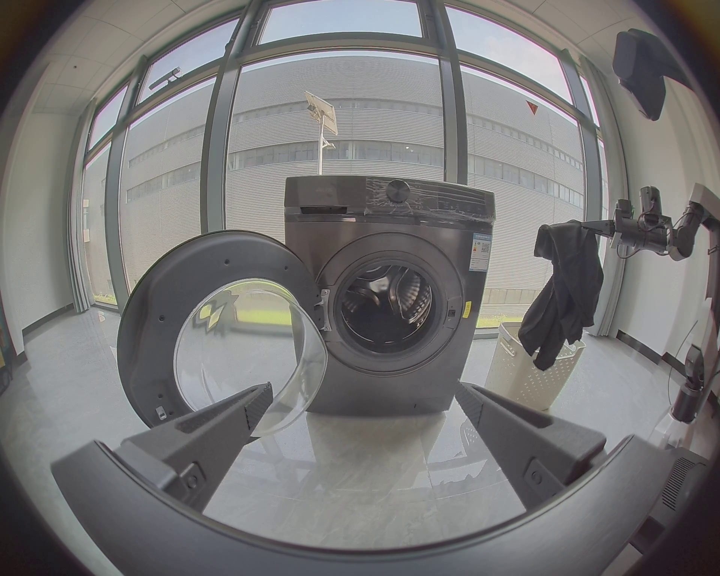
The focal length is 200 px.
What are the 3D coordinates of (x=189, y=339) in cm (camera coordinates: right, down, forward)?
(-25.3, 7.8, 22.7)

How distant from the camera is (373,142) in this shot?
98.5 centimetres

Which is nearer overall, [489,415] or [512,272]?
[489,415]

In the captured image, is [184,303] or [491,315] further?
[491,315]

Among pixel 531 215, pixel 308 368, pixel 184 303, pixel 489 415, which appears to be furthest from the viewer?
pixel 531 215

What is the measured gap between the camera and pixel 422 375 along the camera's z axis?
623 millimetres

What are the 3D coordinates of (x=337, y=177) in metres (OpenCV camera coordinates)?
(-0.057, -0.278, 0.454)

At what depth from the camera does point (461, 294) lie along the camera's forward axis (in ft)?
1.781

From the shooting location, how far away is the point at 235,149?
38.61 inches

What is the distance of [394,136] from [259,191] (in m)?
0.893

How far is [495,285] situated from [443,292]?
3.090 feet

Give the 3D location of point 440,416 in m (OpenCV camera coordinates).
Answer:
(0.335, 0.534, 0.681)

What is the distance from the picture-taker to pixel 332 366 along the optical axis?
0.608 meters

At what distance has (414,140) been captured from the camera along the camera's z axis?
97.7cm

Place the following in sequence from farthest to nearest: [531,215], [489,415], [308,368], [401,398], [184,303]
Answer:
[531,215], [401,398], [308,368], [184,303], [489,415]

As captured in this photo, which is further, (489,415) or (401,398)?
(401,398)

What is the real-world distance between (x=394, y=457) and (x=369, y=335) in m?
0.438

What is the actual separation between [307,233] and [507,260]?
1.311m

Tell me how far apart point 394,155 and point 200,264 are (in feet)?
3.802

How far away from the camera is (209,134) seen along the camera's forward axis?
803mm

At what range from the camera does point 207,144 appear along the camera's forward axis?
2.700ft

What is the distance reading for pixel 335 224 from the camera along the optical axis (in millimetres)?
485

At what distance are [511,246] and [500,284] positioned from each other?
27.1 centimetres
